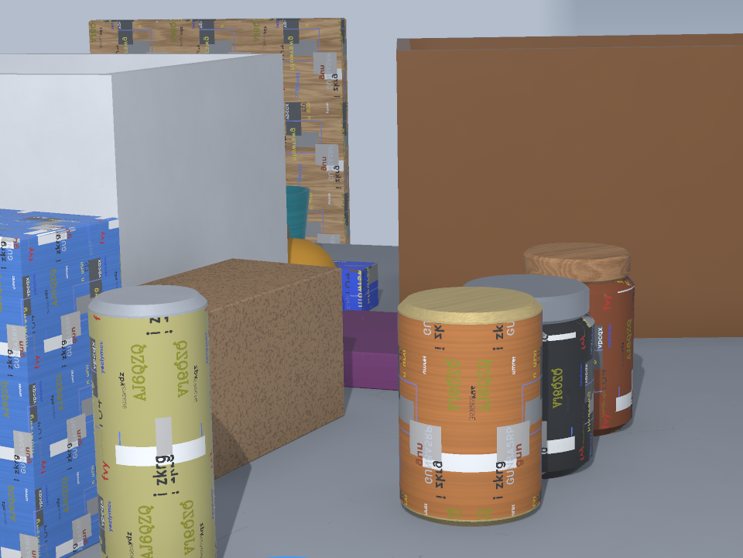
Depth comparison of point (734, 556) and point (263, 24): the farther is point (263, 24).
The can at (470, 404) lies at a distance from point (164, 94) of about 12.2 inches.
The scene depth at the can at (470, 404) is 29.6 inches.
The distance between the lens and point (453, 345) is 29.5 inches.
